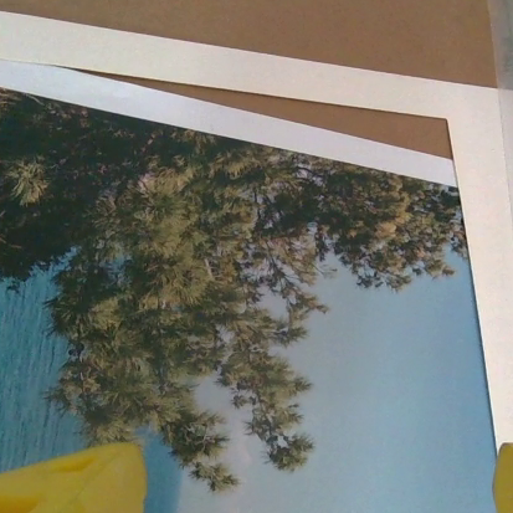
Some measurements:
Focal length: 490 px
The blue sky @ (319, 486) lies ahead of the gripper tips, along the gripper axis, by 7cm.
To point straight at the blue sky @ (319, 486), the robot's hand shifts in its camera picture down.
